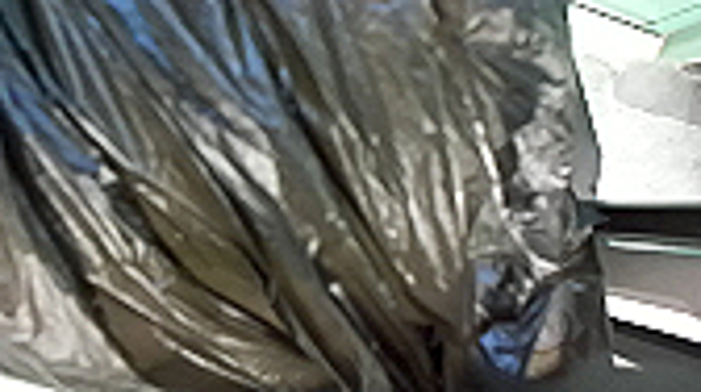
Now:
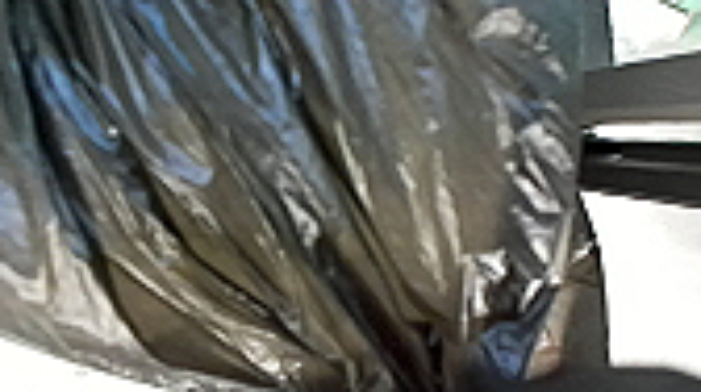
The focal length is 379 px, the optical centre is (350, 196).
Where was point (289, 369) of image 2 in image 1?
[290, 380]
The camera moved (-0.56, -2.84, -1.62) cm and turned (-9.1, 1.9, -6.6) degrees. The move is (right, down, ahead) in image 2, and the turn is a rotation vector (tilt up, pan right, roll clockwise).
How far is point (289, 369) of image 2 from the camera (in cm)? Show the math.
Same point in image 1: (290, 380)
Lens distortion: small
Corrected for the turn = (290, 380) rotated by (9.1, -1.9, 6.6) degrees = (265, 303)
Parallax in y = 303 − 369 = -66 px
Pixels from centre = 303 − 196 = 107 px
Depth = (focal length × move down − pixels from centre × move ahead) ÷ parallax = (379 × (-2.84) − 107 × (-1.62)) ÷ (-66) = (-1076.36 − (-173.34)) ÷ (-66) = -903.02 ÷ (-66) = 13.7 cm
